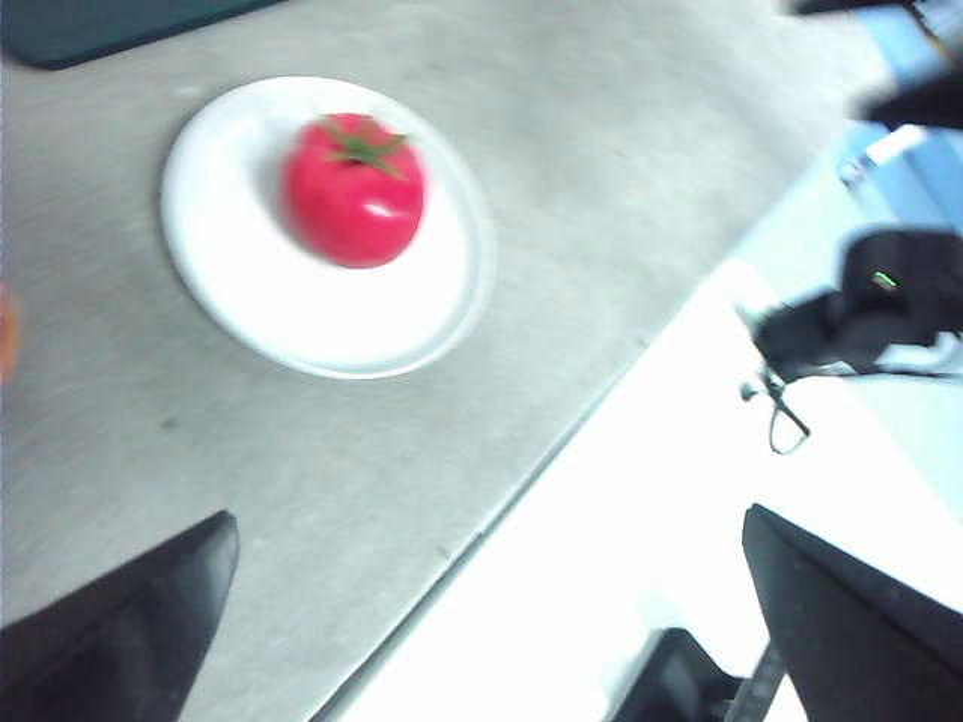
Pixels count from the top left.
Operator: Would you mind estimating how wide the plate is, in m?
Robot: 0.195
Operator: What's the spatial distance between the plate located at 319,316 and the tomato located at 352,173, in m?
Robot: 0.083
